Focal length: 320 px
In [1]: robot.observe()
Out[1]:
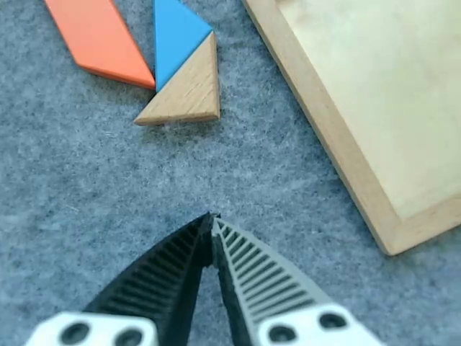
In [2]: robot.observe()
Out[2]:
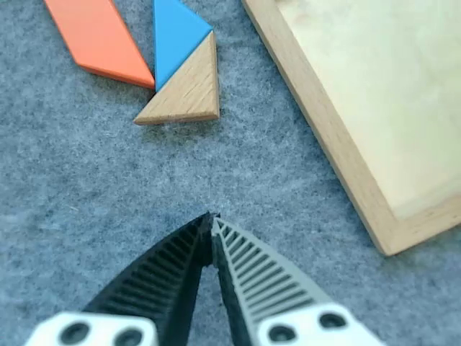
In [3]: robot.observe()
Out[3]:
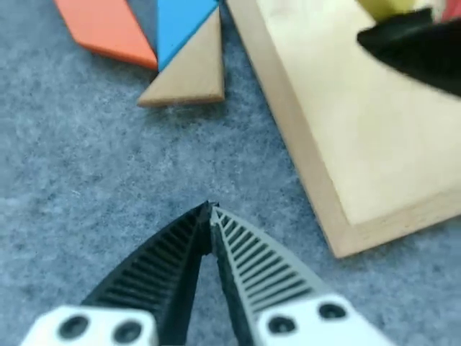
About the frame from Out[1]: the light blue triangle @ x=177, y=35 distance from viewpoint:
13.0 centimetres
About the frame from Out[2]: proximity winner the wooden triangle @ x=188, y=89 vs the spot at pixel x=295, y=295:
the spot at pixel x=295, y=295
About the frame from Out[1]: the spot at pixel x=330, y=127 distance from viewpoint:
12.8 centimetres
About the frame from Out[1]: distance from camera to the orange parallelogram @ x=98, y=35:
13.3 centimetres
